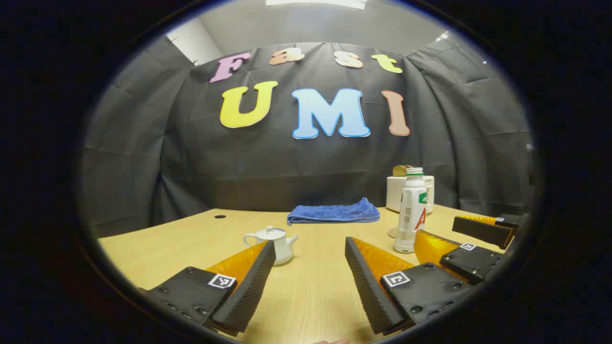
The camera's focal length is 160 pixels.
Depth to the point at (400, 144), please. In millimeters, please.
about 693 mm
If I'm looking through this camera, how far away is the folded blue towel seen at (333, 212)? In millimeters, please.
about 567 mm
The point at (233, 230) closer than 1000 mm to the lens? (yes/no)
yes
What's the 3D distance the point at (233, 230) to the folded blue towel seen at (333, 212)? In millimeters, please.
about 385 mm
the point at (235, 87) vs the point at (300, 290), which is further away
the point at (235, 87)
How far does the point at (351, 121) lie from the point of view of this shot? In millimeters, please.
about 690 mm
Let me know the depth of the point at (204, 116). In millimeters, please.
about 696 mm
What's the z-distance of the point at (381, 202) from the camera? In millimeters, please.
about 700 mm
